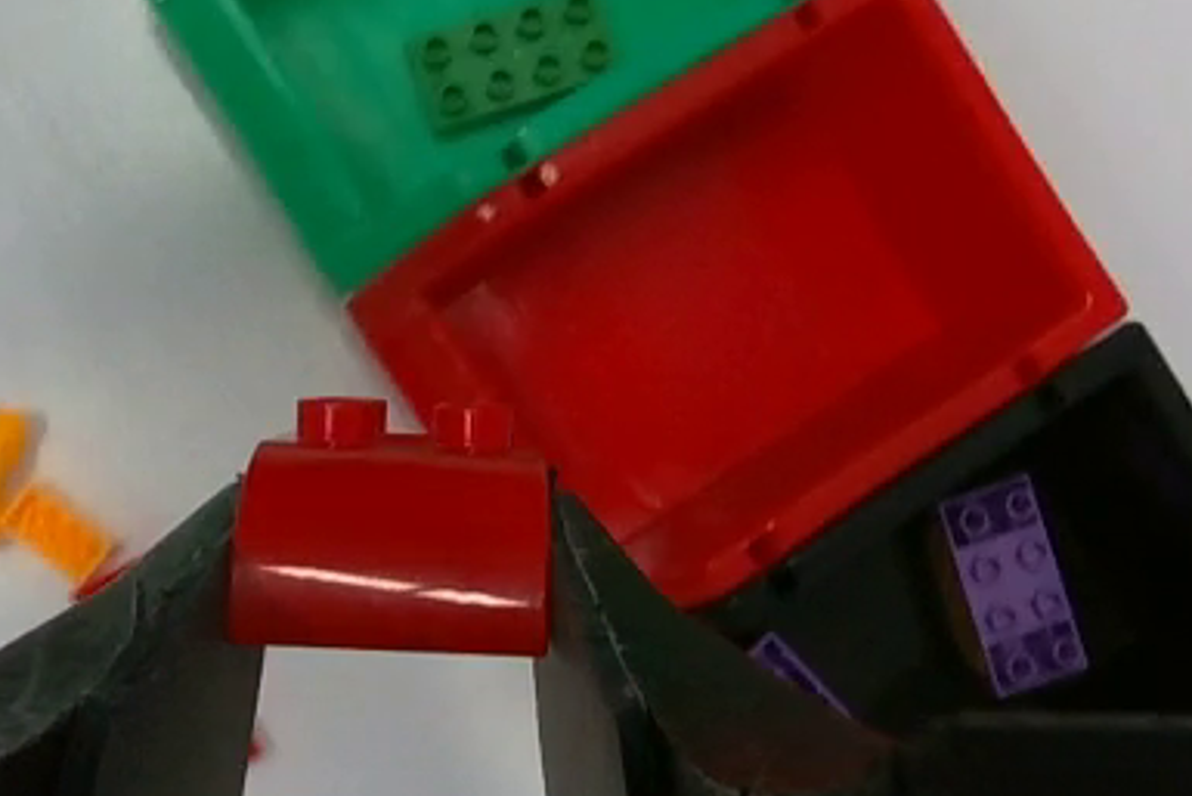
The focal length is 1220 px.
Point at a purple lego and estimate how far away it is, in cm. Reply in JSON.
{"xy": [995, 528], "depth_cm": 38.1}
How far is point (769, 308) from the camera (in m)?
0.40
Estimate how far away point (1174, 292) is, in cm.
41.4
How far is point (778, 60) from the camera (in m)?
0.33
